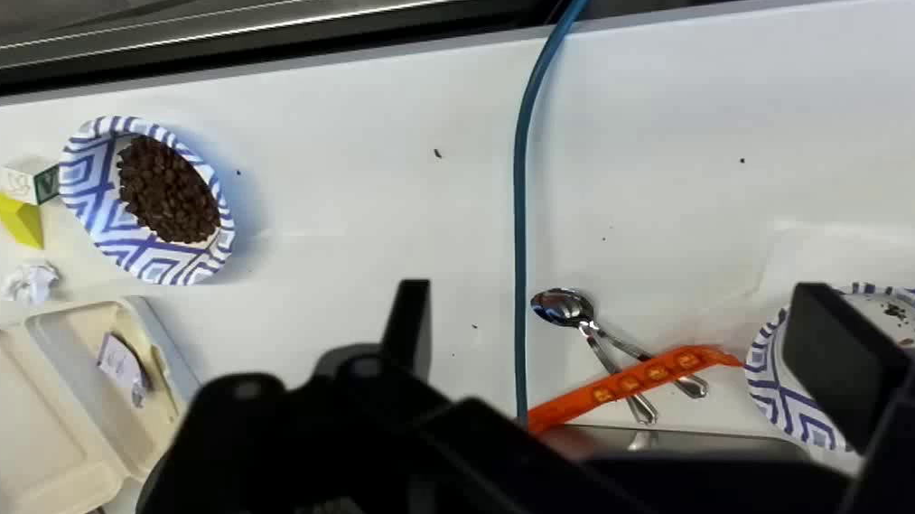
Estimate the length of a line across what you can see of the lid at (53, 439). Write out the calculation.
True size ≈ 22.3 cm
Endpoints: (5, 325), (84, 513)
Size in pixels = √((84 - 5)² + (513 - 325)²) = 204 px
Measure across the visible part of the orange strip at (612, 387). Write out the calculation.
True size ≈ 17.8 cm
Endpoints: (527, 416), (722, 352)
Size in pixels = √((722 - 527)² + (416 - 352)²) = 205 px
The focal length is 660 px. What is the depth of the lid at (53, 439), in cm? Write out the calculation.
Distance from the camera = focal length × true size / size in pixels = 660 × 22.3 / 204 = 72.1 cm
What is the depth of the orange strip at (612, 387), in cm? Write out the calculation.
Distance from the camera = focal length × true size / size in pixels = 660 × 17.8 / 205 = 57.3 cm
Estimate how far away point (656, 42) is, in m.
0.424
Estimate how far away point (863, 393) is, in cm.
12.9
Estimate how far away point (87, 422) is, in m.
0.688
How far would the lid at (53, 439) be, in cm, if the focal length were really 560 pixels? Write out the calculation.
Distance from the camera = focal length × true size / size in pixels = 560 × 22.3 / 204 = 61.2 cm
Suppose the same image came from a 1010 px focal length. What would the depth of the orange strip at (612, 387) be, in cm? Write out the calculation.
Distance from the camera = focal length × true size / size in pixels = 1010 × 17.8 / 205 = 87.7 cm
